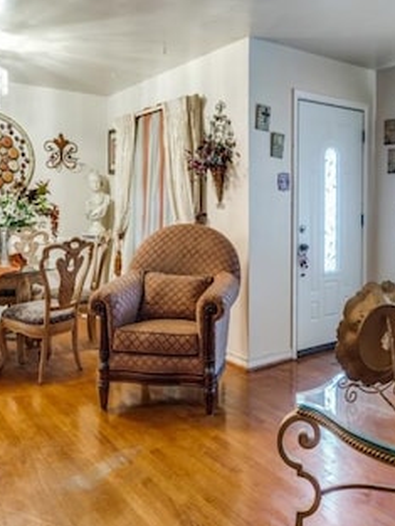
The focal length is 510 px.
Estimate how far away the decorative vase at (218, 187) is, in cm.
412.9
